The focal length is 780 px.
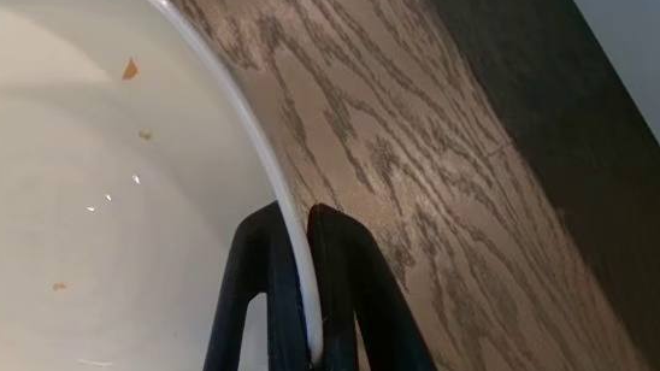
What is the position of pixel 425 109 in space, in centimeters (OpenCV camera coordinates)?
(7.3, -5.9, 63.0)

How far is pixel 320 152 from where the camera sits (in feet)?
2.036

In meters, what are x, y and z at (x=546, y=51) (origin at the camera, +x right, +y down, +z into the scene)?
(0.166, -0.103, 0.641)

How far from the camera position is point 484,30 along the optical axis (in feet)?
2.091

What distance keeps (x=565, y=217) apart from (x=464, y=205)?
8.0 cm

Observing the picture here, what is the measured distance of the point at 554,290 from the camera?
0.634 m

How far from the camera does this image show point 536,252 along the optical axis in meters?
0.634

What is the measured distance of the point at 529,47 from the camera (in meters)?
0.640

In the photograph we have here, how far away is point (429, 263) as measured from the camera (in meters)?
0.625

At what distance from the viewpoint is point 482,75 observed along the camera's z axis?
25.02 inches

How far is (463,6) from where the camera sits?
0.637 meters

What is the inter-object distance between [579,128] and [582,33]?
0.074 metres

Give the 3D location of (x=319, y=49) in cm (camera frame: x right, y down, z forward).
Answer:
(-1.0, -10.5, 62.4)

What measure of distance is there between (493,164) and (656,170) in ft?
0.423

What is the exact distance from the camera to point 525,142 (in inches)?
25.05
